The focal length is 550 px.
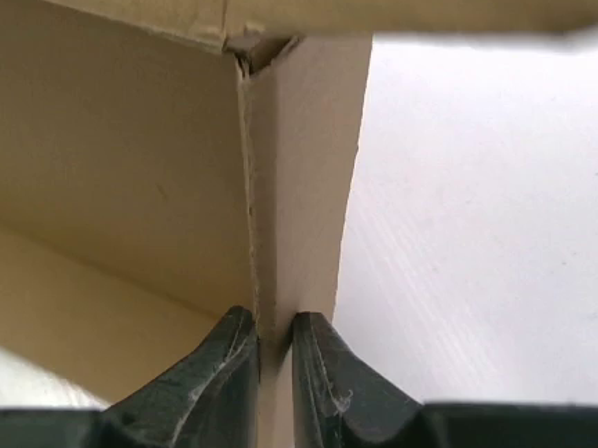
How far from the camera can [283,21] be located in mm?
75

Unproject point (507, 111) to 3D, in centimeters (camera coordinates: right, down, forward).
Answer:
(13.3, -7.1, 35.3)

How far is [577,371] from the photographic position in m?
0.279

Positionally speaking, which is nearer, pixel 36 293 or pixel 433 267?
pixel 36 293

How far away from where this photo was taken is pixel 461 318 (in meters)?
0.292

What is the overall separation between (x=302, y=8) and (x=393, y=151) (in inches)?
10.71

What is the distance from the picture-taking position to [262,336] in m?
0.135

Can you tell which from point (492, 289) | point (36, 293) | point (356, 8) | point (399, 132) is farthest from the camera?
point (399, 132)

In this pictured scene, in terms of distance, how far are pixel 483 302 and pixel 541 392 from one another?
0.054 meters

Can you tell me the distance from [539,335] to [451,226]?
76 millimetres

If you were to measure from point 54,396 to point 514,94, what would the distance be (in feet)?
1.077

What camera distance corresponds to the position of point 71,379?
261mm

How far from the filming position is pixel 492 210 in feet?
1.053

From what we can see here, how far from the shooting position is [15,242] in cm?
28.0

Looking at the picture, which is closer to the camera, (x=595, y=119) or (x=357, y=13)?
(x=357, y=13)

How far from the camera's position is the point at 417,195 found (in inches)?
12.81

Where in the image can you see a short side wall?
(309,174)

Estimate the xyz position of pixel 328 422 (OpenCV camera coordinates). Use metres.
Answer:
(0.004, 0.027, 0.072)
